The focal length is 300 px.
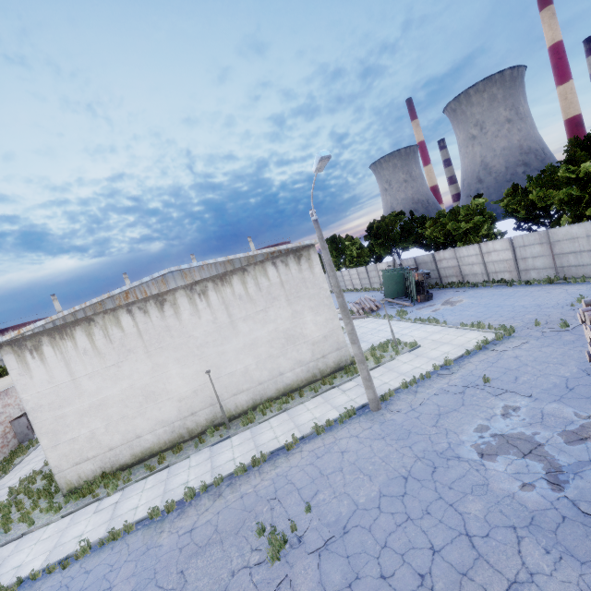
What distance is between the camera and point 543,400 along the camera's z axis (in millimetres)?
10062

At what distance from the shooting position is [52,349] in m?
14.2

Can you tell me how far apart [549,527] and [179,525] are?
10.4 metres

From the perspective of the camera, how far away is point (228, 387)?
16469 mm

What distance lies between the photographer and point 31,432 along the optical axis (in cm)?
2612

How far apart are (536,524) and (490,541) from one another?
42.3 inches

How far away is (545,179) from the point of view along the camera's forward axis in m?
24.6

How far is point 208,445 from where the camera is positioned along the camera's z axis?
14414 mm

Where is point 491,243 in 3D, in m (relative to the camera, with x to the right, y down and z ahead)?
(16.87, -4.49, 25.41)

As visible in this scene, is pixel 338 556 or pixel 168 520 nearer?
pixel 338 556

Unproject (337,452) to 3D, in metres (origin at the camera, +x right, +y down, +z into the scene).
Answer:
(1.55, 5.82, 10.93)

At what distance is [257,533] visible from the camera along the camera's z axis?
27.6ft

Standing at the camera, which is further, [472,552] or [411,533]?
[411,533]

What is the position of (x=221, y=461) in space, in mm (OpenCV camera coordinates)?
(-3259, 7266, 12953)

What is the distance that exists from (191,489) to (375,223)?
128ft

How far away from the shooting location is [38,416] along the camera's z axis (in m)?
14.0

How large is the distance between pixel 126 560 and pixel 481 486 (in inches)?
425

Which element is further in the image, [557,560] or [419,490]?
[419,490]

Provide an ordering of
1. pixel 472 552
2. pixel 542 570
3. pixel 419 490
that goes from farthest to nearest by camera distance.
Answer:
pixel 419 490, pixel 472 552, pixel 542 570

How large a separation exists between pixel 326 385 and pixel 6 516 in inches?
642

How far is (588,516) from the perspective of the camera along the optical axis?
6254 mm

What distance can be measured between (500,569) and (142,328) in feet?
51.4

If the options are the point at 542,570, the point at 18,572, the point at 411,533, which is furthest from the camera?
the point at 18,572
